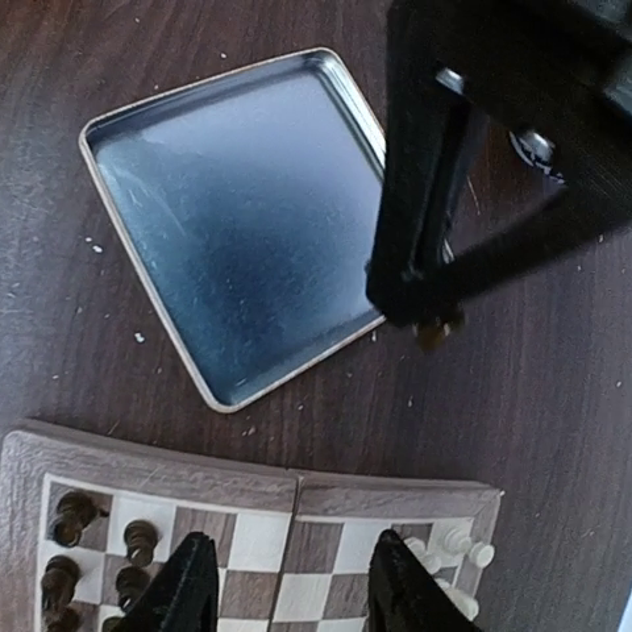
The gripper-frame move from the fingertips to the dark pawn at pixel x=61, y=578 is ten centimetres left, eight centimetres down and three centimetres forward.
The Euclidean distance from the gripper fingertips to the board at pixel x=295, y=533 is thirteen centimetres.
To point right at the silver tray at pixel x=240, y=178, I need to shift three centimetres left and six centimetres up.
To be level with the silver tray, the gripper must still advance nineteen centimetres.
